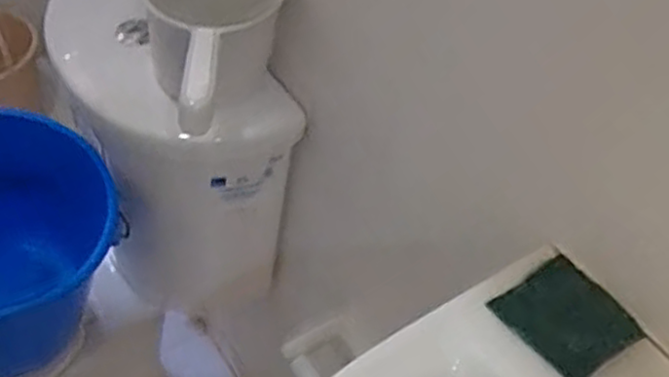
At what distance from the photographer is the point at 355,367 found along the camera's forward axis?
457mm

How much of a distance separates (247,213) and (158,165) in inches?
5.52

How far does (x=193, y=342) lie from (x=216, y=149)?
866 millimetres

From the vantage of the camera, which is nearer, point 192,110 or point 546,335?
point 546,335

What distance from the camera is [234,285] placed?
98.8 centimetres

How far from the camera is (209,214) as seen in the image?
820 millimetres

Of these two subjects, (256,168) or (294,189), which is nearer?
(256,168)

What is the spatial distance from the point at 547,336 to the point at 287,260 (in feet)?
1.705

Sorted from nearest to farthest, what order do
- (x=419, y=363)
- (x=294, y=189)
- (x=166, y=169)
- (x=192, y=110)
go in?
(x=419, y=363)
(x=192, y=110)
(x=166, y=169)
(x=294, y=189)

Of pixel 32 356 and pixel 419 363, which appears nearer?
pixel 419 363

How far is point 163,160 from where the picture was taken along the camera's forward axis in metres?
0.734

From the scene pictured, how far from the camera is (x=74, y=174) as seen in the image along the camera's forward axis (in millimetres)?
860

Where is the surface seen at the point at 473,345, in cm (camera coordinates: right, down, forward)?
(8.6, 9.9, 47.9)

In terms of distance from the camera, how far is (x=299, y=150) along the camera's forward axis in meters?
0.797

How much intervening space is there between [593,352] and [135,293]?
654 millimetres

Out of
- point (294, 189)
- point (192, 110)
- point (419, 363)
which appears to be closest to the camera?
point (419, 363)

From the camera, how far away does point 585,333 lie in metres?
0.478

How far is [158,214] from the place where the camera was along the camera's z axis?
2.647ft

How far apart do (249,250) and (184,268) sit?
0.091m

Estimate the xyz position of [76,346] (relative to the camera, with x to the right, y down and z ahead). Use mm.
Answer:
(-341, 210, 919)

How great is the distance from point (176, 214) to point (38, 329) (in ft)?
0.788

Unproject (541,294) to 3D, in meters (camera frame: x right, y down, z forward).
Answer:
(0.134, 0.069, 0.501)

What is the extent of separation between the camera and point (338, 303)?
97.4 cm
